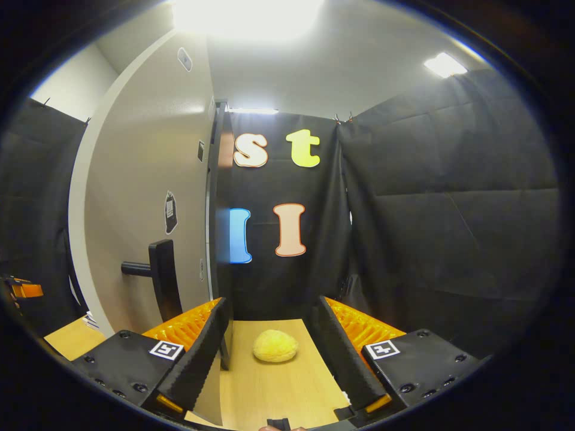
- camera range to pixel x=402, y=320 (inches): 22.2
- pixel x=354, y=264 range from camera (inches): 38.3
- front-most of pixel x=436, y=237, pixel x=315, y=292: pixel x=436, y=237
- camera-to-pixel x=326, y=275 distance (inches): 39.4
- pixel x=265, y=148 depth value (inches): 40.3
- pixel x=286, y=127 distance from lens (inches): 42.9
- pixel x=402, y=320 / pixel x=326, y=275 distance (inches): 20.3
